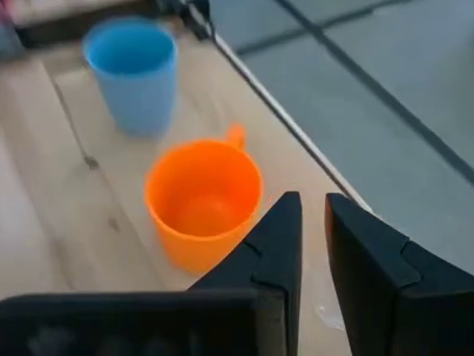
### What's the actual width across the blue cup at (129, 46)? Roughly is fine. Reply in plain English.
The physical width of the blue cup at (129, 46) comes out to 7 centimeters.

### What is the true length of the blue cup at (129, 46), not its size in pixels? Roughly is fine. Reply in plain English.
The maximum extent of the blue cup at (129, 46) is roughly 12 centimeters.

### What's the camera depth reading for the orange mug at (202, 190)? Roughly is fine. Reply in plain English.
Seen from the camera, the orange mug at (202, 190) lies at a depth of 35 centimeters.

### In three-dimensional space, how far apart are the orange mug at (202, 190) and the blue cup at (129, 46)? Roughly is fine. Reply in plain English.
Measured point to point, the orange mug at (202, 190) and the blue cup at (129, 46) are 16 centimeters apart.

